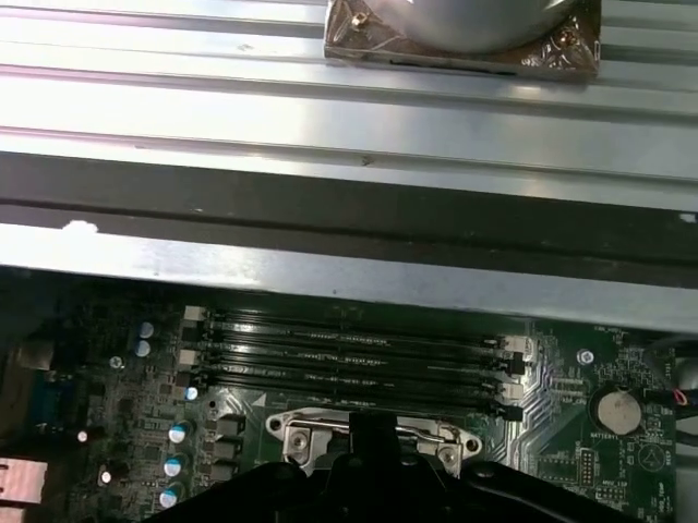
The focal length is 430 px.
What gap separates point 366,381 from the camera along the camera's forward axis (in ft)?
0.683

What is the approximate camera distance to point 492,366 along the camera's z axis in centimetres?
20.3

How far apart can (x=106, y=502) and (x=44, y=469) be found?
39 mm

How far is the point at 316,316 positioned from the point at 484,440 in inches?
3.92

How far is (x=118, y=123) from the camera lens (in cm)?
25.4

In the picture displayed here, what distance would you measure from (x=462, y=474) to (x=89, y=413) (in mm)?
187

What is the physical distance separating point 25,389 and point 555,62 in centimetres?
32.2

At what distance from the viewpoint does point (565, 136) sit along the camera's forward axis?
24.9 cm

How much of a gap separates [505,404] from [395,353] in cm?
5.7

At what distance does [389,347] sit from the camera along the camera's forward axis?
21.0cm

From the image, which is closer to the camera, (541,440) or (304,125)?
(541,440)

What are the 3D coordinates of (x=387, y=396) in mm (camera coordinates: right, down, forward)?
(20, 62, 207)

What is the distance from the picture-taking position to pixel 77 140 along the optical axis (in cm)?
25.5

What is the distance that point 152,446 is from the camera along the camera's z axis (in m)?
0.207

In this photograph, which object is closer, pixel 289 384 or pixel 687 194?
pixel 289 384

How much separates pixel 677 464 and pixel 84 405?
0.972ft

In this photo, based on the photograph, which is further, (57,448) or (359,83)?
(359,83)

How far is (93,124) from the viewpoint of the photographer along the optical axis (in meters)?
0.254

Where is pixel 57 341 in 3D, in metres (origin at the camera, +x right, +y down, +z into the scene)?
(-0.131, 0.034, 0.195)

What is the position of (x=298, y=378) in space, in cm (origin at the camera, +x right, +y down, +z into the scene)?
(-2.3, 5.4, 20.9)

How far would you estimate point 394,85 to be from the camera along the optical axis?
255 millimetres
